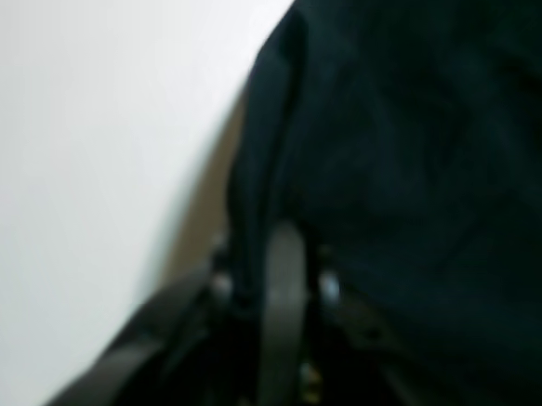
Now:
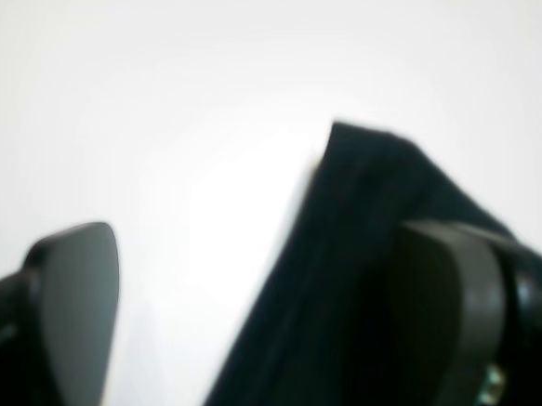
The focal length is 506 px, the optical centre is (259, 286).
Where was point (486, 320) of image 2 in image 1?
moved
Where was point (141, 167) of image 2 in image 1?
out of view
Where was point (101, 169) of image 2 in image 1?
out of view
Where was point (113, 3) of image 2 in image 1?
out of view
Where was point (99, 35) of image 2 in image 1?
out of view
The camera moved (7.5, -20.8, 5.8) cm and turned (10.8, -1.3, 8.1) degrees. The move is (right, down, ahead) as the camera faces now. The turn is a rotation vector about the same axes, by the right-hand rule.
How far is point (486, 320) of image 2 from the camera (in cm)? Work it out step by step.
In image 1: it moved, so can't triangulate
Estimated depth ≈ 7.7 cm
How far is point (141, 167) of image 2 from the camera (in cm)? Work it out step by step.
In image 1: out of view, so can't triangulate
Estimated depth ≈ 15.1 cm
